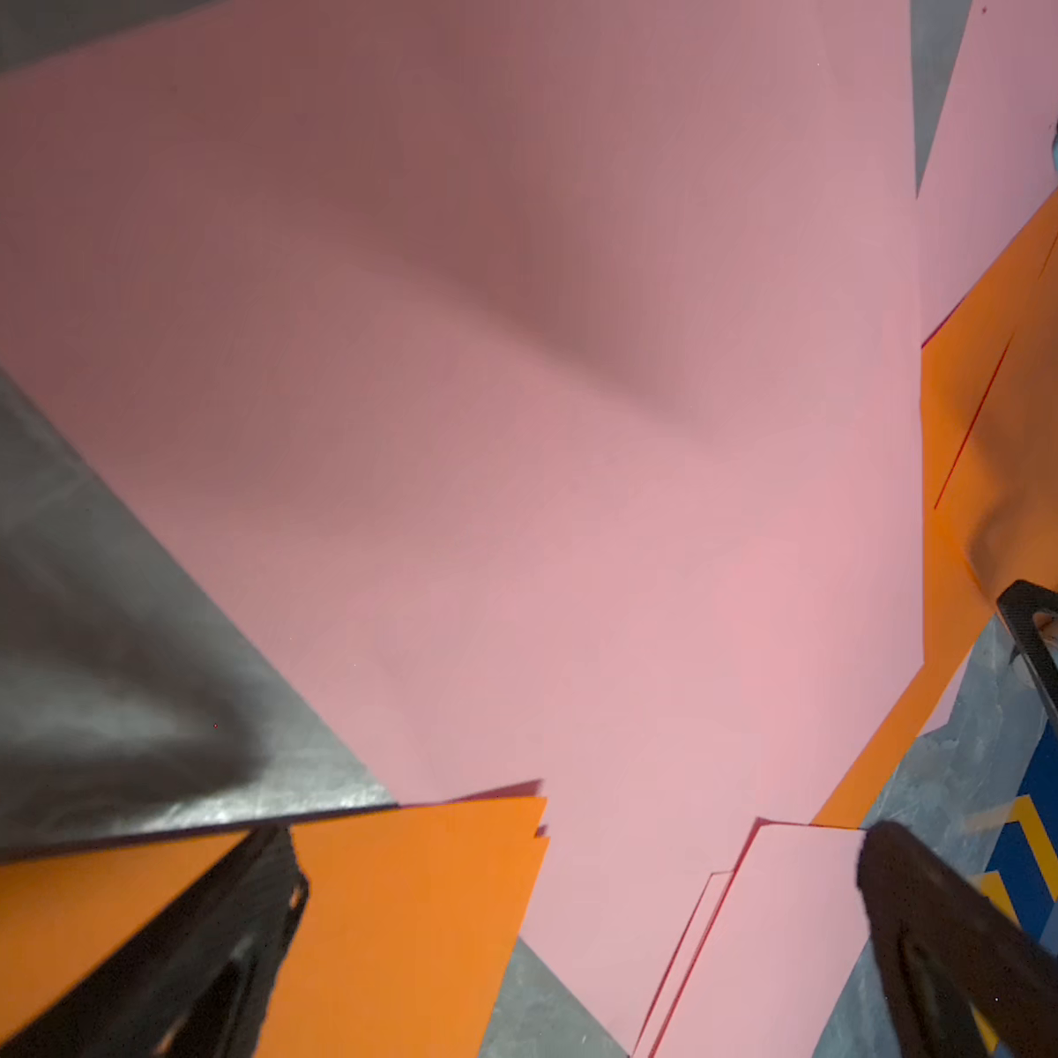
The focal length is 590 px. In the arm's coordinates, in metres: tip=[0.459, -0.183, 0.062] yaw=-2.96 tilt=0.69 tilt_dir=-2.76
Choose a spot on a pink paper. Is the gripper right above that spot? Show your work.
Pink paper: at (450, 295)
Spot straight below the gripper: (457, 717)
Gap right in the picture ≈ 0.004 m
Gap up in the picture ≈ 0.080 m
Picture right, in the arm's axes = (cos(yaw), sin(yaw)) = (cos(-2.96), sin(-2.96)) = (-0.984, -0.181)
Picture up, in the arm's axes = (-sin(yaw), cos(yaw)) = (0.181, -0.984)
Move = gap right × picture right + gap up × picture up = 0.004 × (-0.984, -0.181) + 0.080 × (0.181, -0.984) = (0.011, -0.079) m
New position = tip + move = (0.459, -0.183) + (0.011, -0.079) = (0.470, -0.262) m
Length of the move = √(0.011² + (-0.079)²) = 0.080 m
Lined up (within 0.02 m)? 0.080 ≥ 0.02, so no
